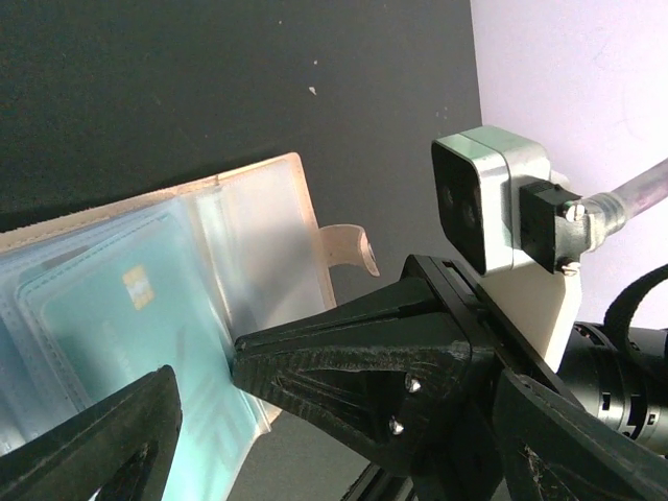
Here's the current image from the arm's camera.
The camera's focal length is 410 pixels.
(1) Based on this photo, what's the distance between the spot at pixel (594, 330) and the spot at pixel (505, 76)? I need it in inches. Digits only.
Solution: 24.8
(2) How far into the scene is the spot at pixel (291, 19), counting from the camera? I need it in inches. Digits only.
Solution: 8.3
(3) whats closer to the camera the spot at pixel (505, 76) or the spot at pixel (578, 230)
Solution: spot at pixel (578, 230)
(4) Calculate the distance from the spot at pixel (291, 19) to the spot at pixel (396, 239). I need it in inches. Digits only.
Solution: 6.5
(5) Is the spot at pixel (10, 357) more distant from the camera than 9.1 inches? Return a boolean.
Solution: false
(6) How much distance separates the camera from the spot at pixel (396, 239)? I need it in inches. Digits only.
Solution: 12.3
(7) Need the closer of the spot at pixel (550, 450) and the spot at pixel (594, 330) to the camera.
Solution: spot at pixel (550, 450)
